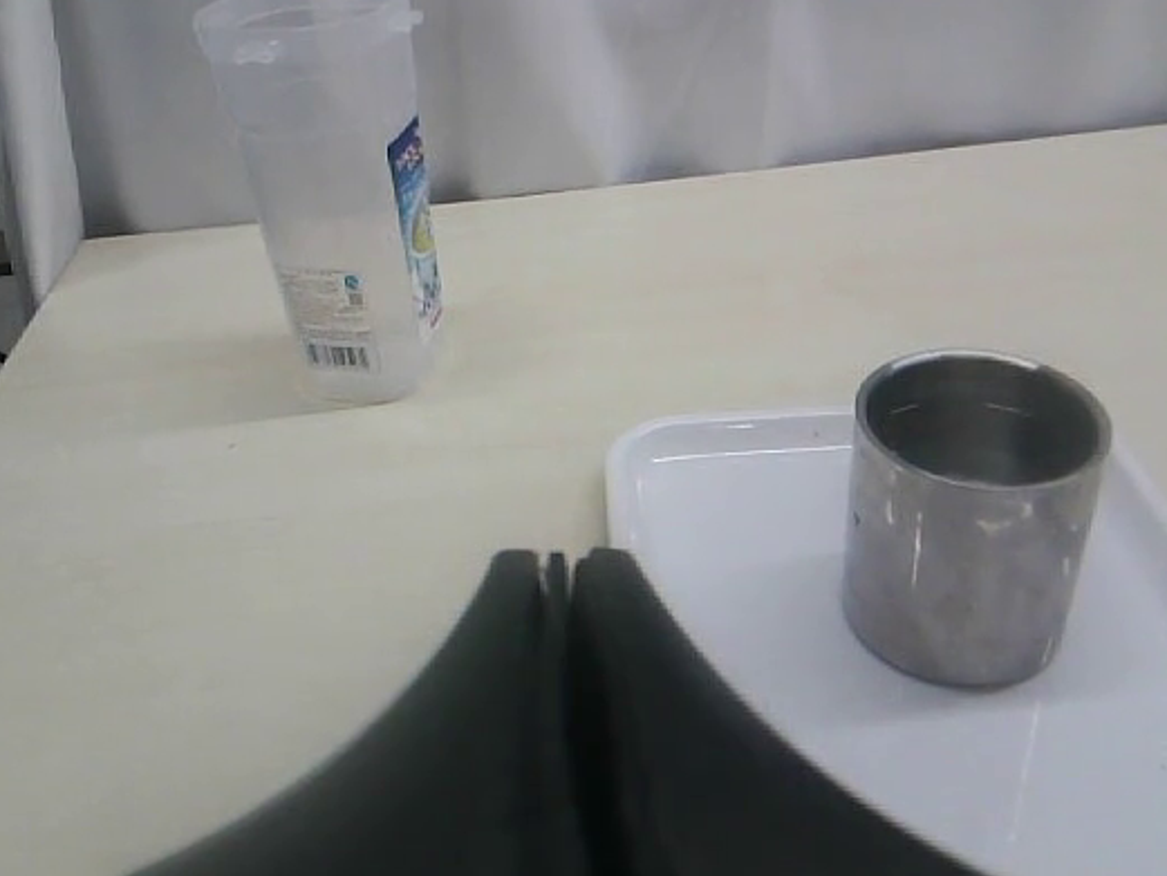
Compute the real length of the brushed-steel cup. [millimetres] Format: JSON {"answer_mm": 102}
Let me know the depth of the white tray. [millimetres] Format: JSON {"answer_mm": 305}
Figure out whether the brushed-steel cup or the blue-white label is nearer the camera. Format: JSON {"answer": "brushed-steel cup"}
